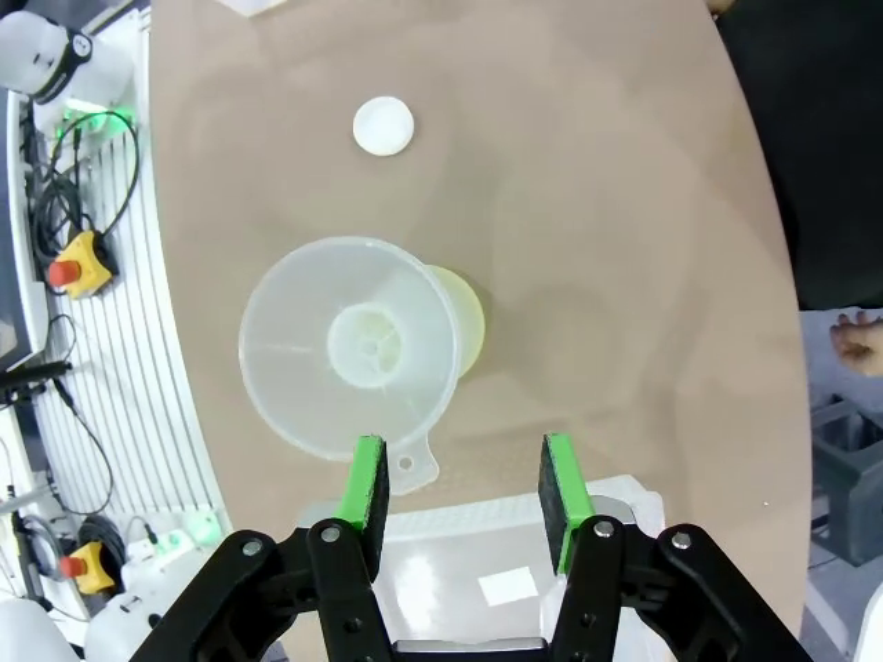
Operator: What is the larger object in real life, the white round cap at 384,120 or the funnel?
Robot: The funnel.
Operator: In the image, to move the funnel to the white round cap at 384,120, is the direction down or up?
Robot: Up.
Operator: Answer farther or closer: relative to the camera, which way must the white round cap at 384,120 move to reach the funnel?
Robot: Closer.
